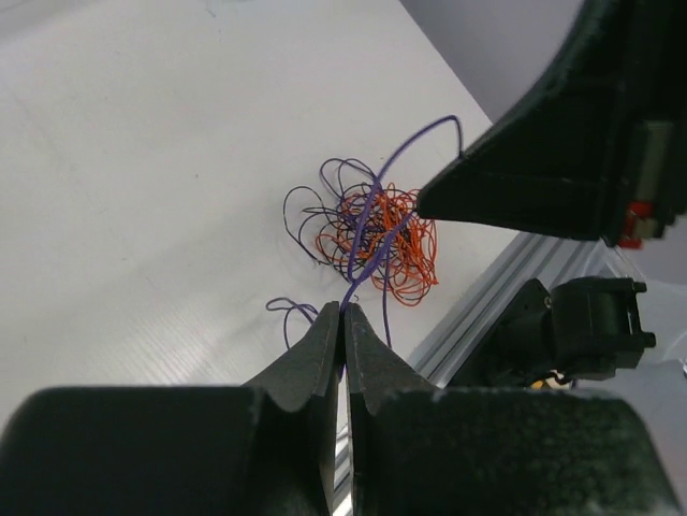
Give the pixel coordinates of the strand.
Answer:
(365, 252)

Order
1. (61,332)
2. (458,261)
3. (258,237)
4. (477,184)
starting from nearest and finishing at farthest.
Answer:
(477,184) → (61,332) → (258,237) → (458,261)

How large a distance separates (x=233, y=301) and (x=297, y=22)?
0.356m

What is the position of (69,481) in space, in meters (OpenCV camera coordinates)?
(-0.020, 0.015, 0.030)

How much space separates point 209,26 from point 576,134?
16.36 inches

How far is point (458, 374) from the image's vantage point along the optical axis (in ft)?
1.431

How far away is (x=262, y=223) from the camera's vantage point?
0.397 metres

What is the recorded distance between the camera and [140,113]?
0.377m

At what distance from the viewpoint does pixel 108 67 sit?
0.378m

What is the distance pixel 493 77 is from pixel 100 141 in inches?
21.83

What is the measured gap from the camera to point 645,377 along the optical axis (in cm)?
58.2

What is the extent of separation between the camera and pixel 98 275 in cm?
32.0

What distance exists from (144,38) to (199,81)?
0.063 m

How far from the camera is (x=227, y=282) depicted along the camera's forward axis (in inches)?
14.30

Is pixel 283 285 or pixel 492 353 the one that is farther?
pixel 492 353

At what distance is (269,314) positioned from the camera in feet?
1.219

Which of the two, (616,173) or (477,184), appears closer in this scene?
(616,173)

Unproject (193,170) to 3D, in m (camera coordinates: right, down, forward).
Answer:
(-0.139, -0.086, 0.382)
